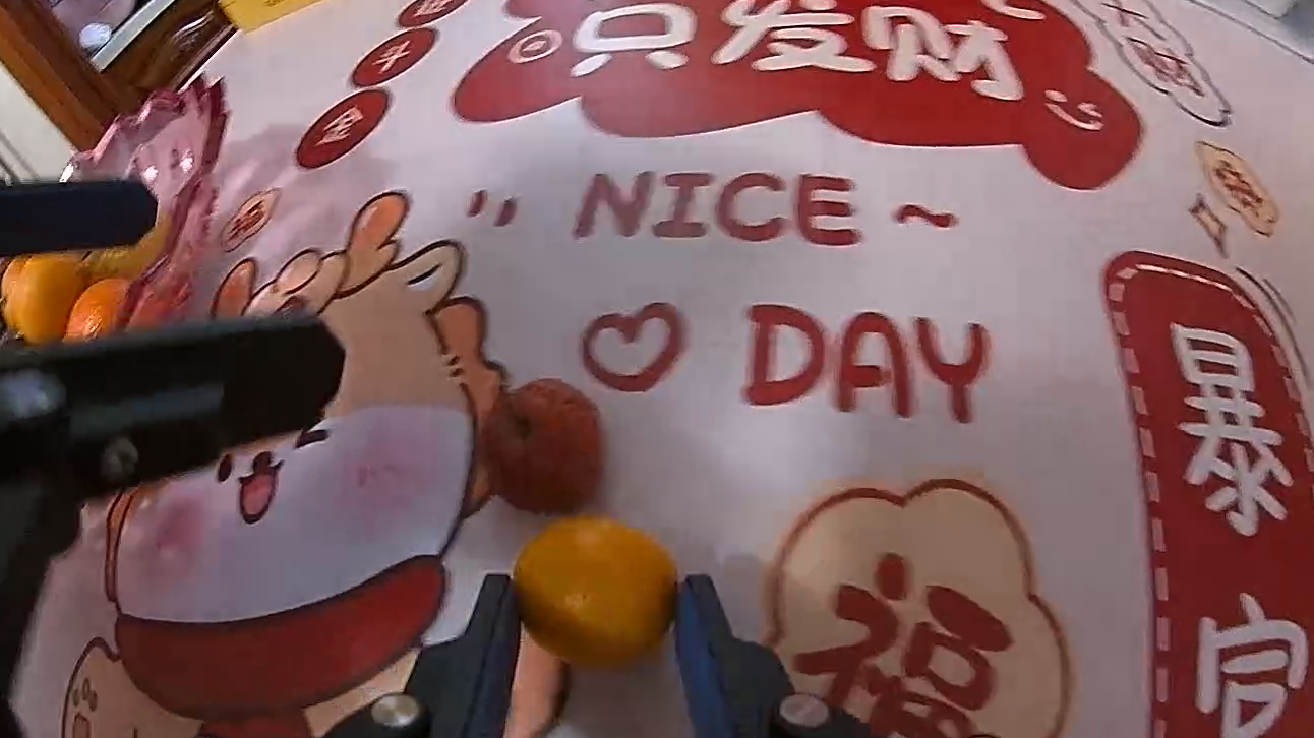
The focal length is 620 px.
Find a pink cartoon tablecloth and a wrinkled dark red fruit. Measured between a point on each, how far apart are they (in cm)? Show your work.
Pink cartoon tablecloth: pixel (951, 545), depth ≈ 13.0 cm
Wrinkled dark red fruit: pixel (546, 448), depth ≈ 14.1 cm
Difference in the image plane ≈ 9.9 cm
Depth difference = 14.1 - 13.0 = 1.1 cm
Total distance = sqrt(difference in the image plane^2 + depth difference^2) = sqrt(9.9^2 + 1.1^2) = 10.0 cm
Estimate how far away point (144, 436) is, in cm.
5.5
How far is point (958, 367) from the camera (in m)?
0.15
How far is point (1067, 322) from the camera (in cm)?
14.5
